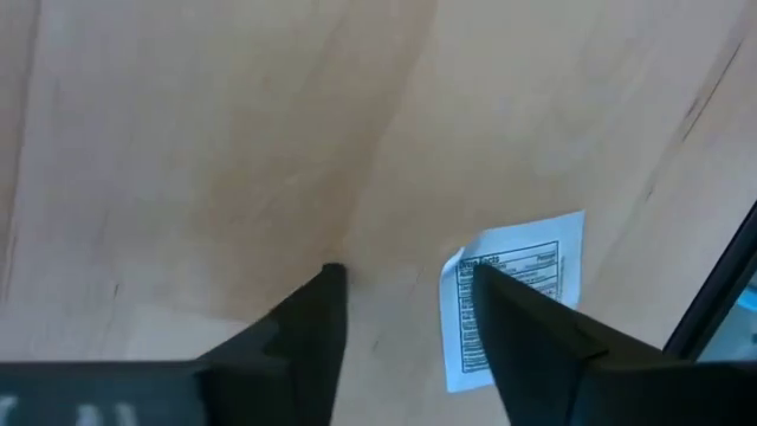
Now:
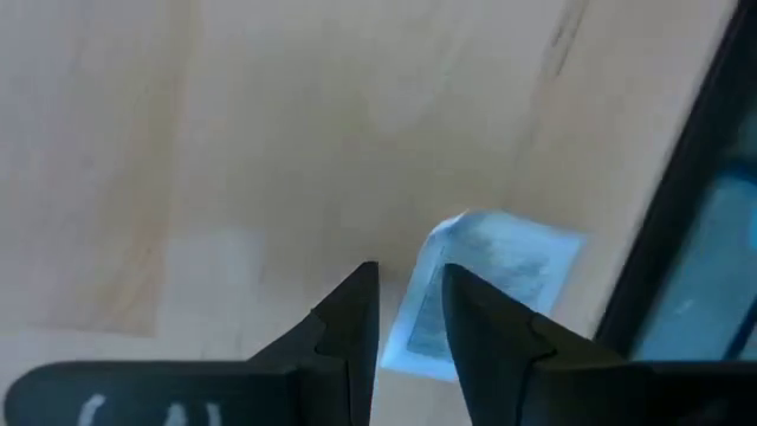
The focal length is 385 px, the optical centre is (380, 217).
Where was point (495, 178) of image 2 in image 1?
[614, 208]
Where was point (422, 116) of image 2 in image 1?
[573, 146]
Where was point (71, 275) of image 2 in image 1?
[232, 260]
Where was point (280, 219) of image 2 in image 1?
[435, 226]
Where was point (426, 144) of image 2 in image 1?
[569, 172]
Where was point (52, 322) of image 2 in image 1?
[202, 305]
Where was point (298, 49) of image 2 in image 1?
[491, 70]
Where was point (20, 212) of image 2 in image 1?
[202, 193]
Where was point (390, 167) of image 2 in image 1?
[537, 189]
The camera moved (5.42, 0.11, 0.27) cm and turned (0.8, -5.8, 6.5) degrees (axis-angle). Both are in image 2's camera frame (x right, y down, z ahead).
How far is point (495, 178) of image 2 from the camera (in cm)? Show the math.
In image 1: (614, 208)
Lens distortion: small
With the camera's turn undone = (614, 208) rotated by (-0.8, 5.8, -6.5) degrees = (668, 182)
Shift in x = 668 - 495 = 173 px
Pixels from centre = 668 - 380 = 288 px
Depth = (focal length * move right - pixels from centre * move ahead) / shift = (385 * 5.42 - 288 * 0.27) / 173 = (2086.7 - 77.76) / 173 = 2008.94 / 173 = 11.6 cm
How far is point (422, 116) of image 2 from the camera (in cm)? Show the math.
In image 1: (573, 146)
Lens distortion: small
With the camera's turn undone = (573, 146) rotated by (-0.8, 5.8, -6.5) degrees = (614, 123)
Shift in x = 614 - 422 = 192 px
Pixels from centre = 614 - 380 = 234 px
Depth = (focal length * move right - pixels from centre * move ahead) / shift = (385 * 5.42 - 234 * 0.27) / 192 = (2086.7 - 63.18) / 192 = 2023.52 / 192 = 10.5 cm
